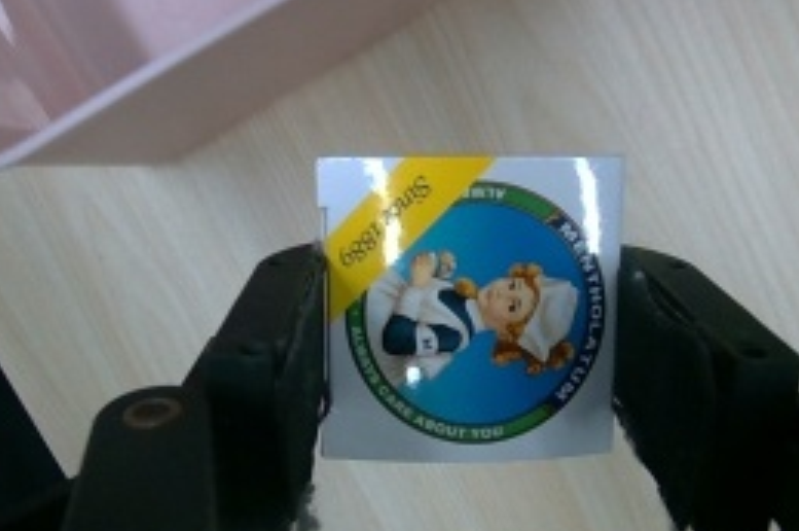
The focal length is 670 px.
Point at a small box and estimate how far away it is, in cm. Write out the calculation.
Location: (470, 239)
Edge pixels: (470, 158), (470, 458)
Size in pixels = 458 - 158 = 300 px
Physical size: about 4.5 cm
Depth = focal length * physical size / size in pixels = 670 * 4.5 / 300 = 10.1 cm
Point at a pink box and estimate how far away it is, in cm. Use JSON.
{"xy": [35, 23], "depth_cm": 25.6}
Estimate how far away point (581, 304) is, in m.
0.098
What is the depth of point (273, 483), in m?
0.075
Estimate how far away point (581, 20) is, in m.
0.265
